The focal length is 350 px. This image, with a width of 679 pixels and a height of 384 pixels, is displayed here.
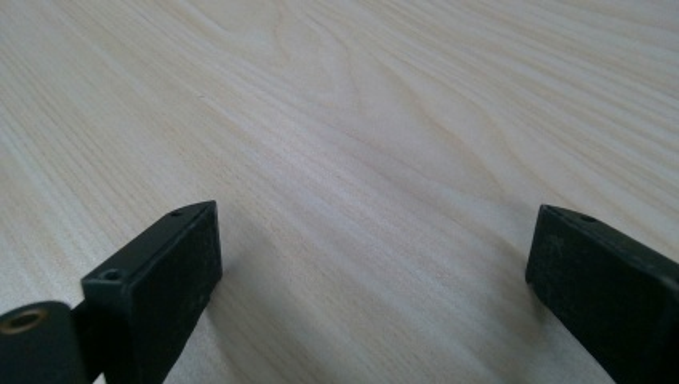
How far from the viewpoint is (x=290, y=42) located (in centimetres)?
14.5

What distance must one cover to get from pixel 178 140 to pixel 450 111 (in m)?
0.098

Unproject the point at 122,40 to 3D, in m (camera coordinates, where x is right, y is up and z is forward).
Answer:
(-0.091, 0.064, 0.145)

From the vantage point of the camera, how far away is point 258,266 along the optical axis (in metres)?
0.101

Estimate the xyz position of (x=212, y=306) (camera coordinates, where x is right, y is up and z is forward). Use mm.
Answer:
(-35, -32, 96)

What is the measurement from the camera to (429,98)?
0.429ft

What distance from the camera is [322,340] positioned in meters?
0.091

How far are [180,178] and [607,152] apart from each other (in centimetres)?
14.6

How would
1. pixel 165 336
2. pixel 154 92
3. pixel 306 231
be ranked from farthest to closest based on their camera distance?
pixel 154 92
pixel 306 231
pixel 165 336

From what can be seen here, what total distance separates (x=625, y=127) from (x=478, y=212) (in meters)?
0.069

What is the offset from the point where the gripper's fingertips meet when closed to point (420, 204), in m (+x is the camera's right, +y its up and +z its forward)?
(0.017, 0.003, -0.002)

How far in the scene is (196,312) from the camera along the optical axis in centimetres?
7.3

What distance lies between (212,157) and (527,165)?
4.20 inches

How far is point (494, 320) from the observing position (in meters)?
0.094

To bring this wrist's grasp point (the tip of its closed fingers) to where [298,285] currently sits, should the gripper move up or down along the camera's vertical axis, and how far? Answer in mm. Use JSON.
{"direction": "down", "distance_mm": 20}

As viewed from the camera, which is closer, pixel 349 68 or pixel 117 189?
pixel 117 189

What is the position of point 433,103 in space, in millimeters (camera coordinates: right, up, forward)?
(35, 33, 130)

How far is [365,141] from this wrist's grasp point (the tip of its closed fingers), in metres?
0.026

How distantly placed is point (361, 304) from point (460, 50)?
0.111 meters

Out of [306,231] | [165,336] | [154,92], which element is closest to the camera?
[165,336]

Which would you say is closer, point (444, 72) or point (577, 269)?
point (577, 269)

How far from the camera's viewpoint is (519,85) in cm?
13.4

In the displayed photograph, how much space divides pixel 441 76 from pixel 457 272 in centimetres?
7.8

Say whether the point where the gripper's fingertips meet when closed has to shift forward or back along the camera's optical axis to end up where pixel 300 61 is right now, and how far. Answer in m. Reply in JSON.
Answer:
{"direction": "forward", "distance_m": 0.027}

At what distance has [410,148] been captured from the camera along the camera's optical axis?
0.120 m

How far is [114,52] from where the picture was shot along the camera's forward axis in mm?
142
